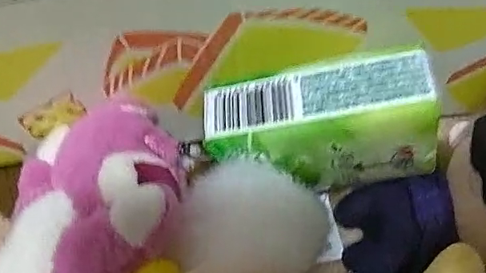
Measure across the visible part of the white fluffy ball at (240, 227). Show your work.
Real size ~ 4.7 cm
Edges: (179, 219), (327, 240)
Size in pixels = sqrt((327 - 179)**2 + (240 - 219)**2) = 149 px
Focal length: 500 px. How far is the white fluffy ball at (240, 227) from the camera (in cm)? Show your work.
Distance = focal length * real size / size in pixels = 500 * 4.7 / 149 = 15.8 cm
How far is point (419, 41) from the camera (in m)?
0.162
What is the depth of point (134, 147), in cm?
16.2
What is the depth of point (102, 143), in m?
0.163
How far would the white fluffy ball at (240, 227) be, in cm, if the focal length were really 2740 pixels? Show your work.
Distance = focal length * real size / size in pixels = 2740 * 4.7 / 149 = 86.4 cm
